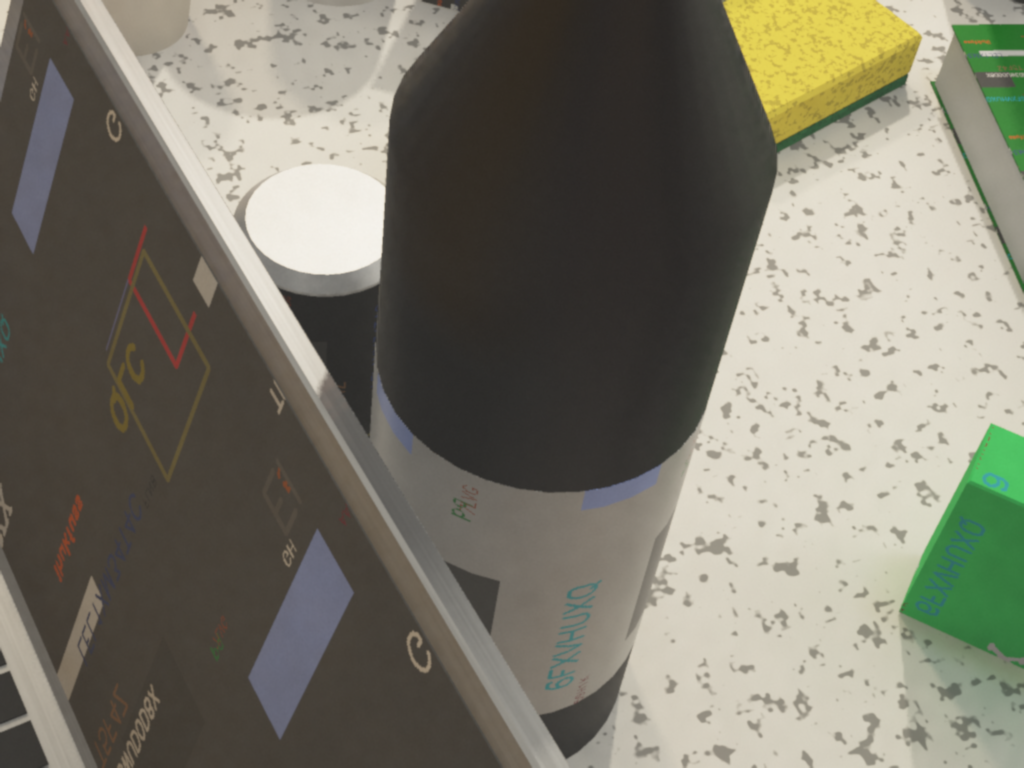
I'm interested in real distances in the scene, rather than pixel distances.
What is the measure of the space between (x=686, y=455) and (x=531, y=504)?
1.81 inches

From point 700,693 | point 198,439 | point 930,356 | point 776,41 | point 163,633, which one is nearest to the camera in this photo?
point 198,439

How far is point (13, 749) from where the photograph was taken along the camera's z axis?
1.656 ft

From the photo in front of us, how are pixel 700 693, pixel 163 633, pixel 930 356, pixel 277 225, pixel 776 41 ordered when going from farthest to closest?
pixel 776 41 > pixel 930 356 > pixel 700 693 > pixel 277 225 > pixel 163 633

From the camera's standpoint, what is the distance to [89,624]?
48.9 centimetres

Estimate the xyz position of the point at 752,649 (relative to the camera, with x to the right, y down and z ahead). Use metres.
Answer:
(0.081, 0.090, 0.568)

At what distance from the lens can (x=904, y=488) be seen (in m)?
0.619

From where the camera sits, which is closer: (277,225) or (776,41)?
(277,225)

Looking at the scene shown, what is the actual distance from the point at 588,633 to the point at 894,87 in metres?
0.386

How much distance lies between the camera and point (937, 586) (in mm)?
564

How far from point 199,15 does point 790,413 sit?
32.1 centimetres

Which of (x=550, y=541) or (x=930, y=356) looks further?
(x=930, y=356)

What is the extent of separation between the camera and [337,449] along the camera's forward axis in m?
0.368

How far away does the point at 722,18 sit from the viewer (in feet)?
1.140

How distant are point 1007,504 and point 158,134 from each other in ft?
0.924

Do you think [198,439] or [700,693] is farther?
[700,693]

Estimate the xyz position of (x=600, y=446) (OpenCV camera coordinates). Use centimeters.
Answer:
(2.1, 1.5, 39.7)

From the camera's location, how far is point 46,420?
49.8cm

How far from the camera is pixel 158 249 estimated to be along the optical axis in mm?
427

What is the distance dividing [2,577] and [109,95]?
182 millimetres

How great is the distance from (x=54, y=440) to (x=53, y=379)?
0.019m

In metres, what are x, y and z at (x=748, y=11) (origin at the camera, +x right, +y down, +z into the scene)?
(0.105, -0.165, 0.743)

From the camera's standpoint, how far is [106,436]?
1.525 ft
